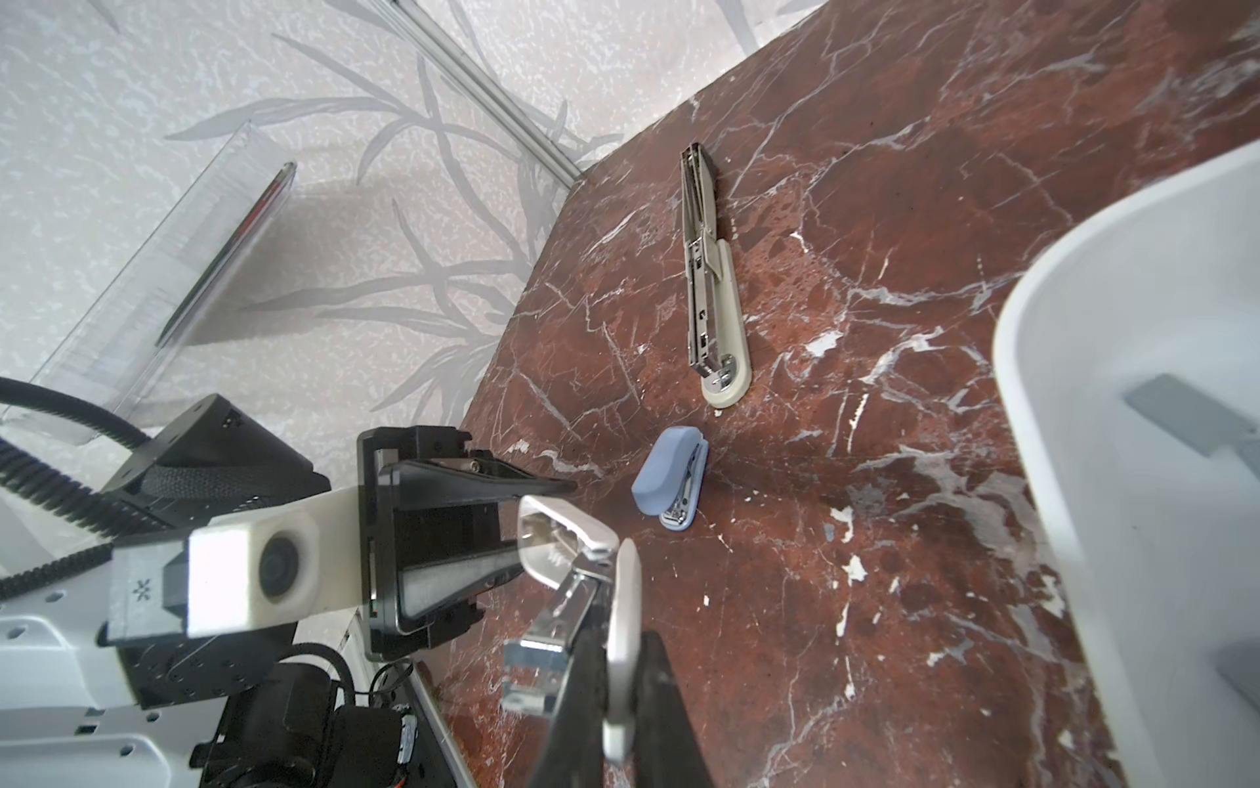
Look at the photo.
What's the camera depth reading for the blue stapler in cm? 27.1 cm
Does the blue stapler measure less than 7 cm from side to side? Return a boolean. true
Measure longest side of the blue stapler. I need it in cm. 5.7 cm
